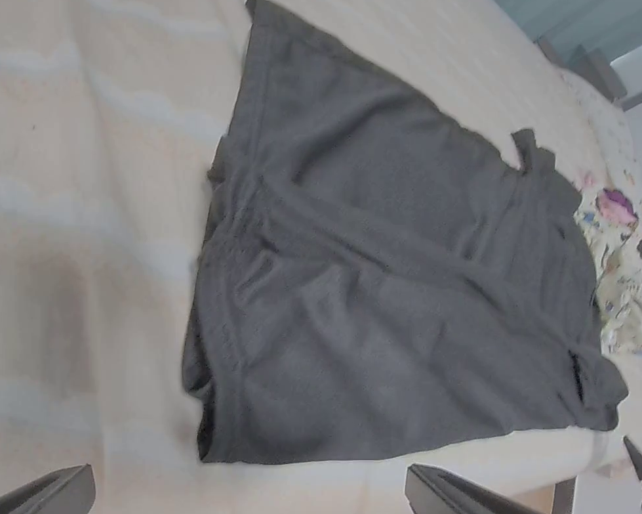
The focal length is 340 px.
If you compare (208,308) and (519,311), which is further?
(519,311)

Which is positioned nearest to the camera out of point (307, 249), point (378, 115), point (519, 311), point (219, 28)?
point (307, 249)

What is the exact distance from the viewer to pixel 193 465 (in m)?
0.11

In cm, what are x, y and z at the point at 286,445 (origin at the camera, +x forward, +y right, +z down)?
(12.9, -1.2, 7.9)

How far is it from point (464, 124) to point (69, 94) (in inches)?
14.72

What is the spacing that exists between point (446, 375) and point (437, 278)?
5.9cm

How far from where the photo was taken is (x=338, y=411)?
0.14 m

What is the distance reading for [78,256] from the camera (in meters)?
0.11

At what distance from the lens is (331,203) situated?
18.4 cm

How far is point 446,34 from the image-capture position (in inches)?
18.81

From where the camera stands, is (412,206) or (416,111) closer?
(412,206)

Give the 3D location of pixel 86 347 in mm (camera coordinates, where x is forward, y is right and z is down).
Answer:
(102, -85, 32)

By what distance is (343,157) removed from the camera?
8.22 inches

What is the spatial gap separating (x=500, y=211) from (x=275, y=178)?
244mm

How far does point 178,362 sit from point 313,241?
85 millimetres

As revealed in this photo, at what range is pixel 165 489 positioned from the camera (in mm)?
101

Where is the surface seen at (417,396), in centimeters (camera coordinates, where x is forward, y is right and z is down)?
(17.6, 5.5, 7.3)

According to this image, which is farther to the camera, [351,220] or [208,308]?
[351,220]

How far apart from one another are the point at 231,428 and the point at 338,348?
0.06 m

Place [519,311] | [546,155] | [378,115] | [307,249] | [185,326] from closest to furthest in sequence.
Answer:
1. [185,326]
2. [307,249]
3. [378,115]
4. [519,311]
5. [546,155]

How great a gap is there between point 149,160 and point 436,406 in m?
0.20

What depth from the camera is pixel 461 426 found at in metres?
0.19

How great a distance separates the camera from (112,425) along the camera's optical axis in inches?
3.75
